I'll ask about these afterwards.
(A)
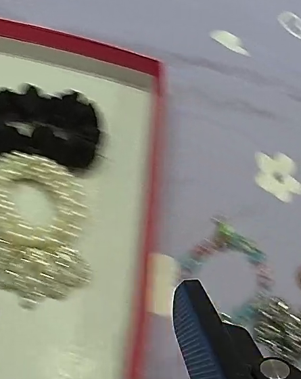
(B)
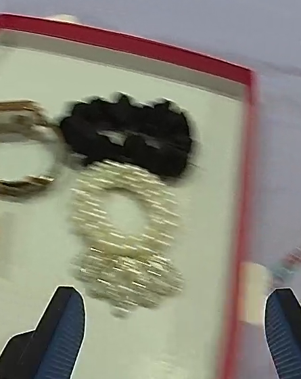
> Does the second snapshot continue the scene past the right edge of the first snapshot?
No.
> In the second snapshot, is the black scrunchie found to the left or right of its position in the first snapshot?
Right.
